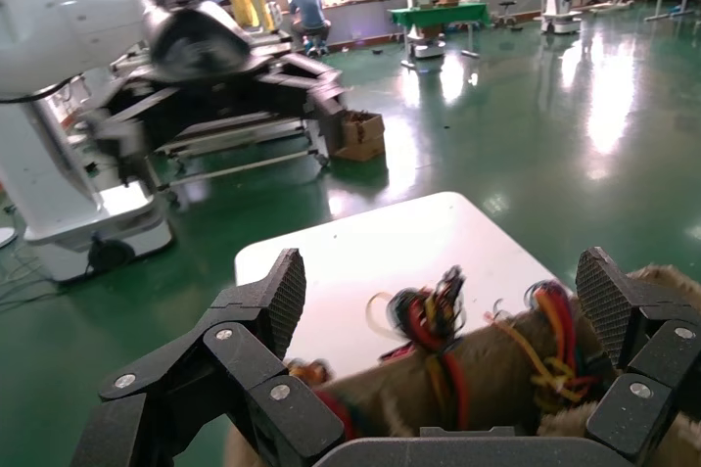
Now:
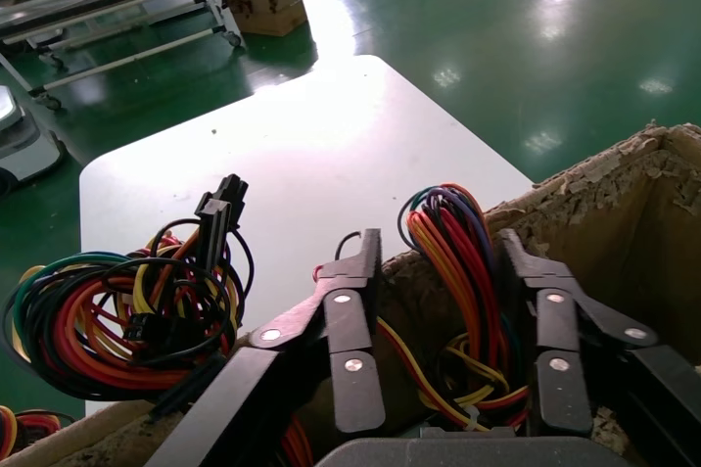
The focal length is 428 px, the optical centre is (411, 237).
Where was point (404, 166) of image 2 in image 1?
[481, 278]
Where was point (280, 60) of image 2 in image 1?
[358, 180]
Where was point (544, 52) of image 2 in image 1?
[591, 196]
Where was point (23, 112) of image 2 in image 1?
[155, 203]
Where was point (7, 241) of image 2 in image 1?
[115, 305]
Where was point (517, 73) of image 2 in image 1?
[565, 211]
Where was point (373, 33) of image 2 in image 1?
[440, 166]
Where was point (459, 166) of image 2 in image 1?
[524, 282]
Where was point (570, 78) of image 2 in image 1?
[614, 219]
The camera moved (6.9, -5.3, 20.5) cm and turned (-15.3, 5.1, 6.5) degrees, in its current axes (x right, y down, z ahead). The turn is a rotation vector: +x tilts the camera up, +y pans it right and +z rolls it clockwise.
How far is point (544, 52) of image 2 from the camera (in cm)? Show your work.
Same point in image 1: (591, 196)
Lens distortion: small
Corrected for the turn = (591, 196) rotated by (15.3, -5.1, -6.5) degrees = (546, 59)
Parallax in y = 59 - 52 = 7 px, too small to triangulate
Estimated depth: about 216.3 cm
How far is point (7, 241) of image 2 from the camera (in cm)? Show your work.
Same point in image 1: (115, 305)
Lens distortion: small
Corrected for the turn = (115, 305) rotated by (15.3, -5.1, -6.5) degrees = (65, 228)
Parallax in x = 65 - 7 = 58 px
Pixels from centre = 65 - 411 = -346 px
Depth = (focal length * move right - pixels from centre * move ahead) / parallax = (428 * 6.9 - (-346) * 20.5) / 58 = (2953.2 - (-7093)) / 58 = 10046.2 / 58 = 173.2 cm
